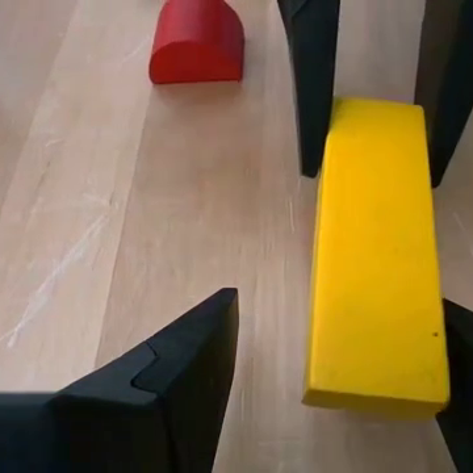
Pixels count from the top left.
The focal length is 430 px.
1. What lateral correction lines the TCP up with the long yellow bar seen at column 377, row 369? Reply in plain English.
6 mm to the right to line up with the long yellow bar.
2. How far off is the long yellow bar from whoever took this picture? Tell me briefly.
Depth: 73 mm.
